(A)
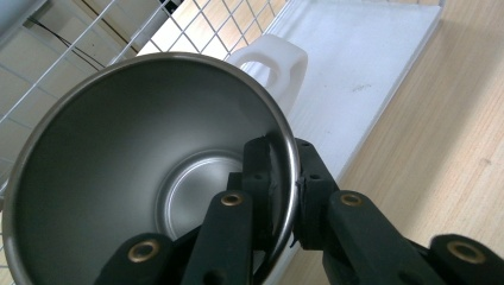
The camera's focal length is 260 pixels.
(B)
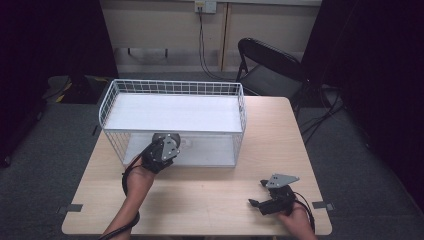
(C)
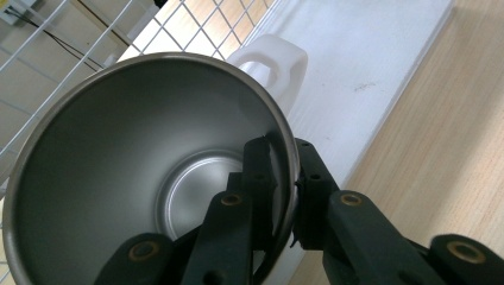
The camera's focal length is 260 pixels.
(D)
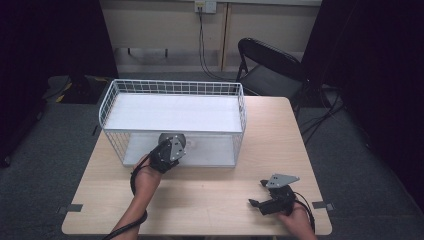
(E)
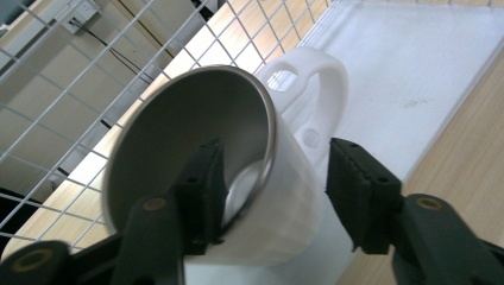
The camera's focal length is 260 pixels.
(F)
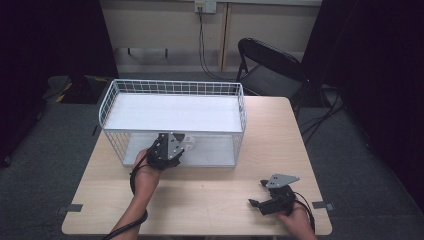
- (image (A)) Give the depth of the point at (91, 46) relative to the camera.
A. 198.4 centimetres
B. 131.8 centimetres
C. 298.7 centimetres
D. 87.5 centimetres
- B. 131.8 centimetres
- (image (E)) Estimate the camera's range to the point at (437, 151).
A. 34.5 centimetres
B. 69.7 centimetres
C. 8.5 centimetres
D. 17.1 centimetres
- D. 17.1 centimetres
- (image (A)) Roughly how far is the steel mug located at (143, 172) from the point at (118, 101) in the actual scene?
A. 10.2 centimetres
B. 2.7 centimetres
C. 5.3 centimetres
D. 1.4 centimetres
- C. 5.3 centimetres
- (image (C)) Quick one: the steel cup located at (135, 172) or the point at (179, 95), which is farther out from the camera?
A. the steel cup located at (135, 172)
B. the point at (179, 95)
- A. the steel cup located at (135, 172)
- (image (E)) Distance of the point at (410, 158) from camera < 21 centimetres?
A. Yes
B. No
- A. Yes
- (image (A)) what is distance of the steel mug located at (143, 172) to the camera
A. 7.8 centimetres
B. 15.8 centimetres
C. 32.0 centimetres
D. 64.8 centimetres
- B. 15.8 centimetres
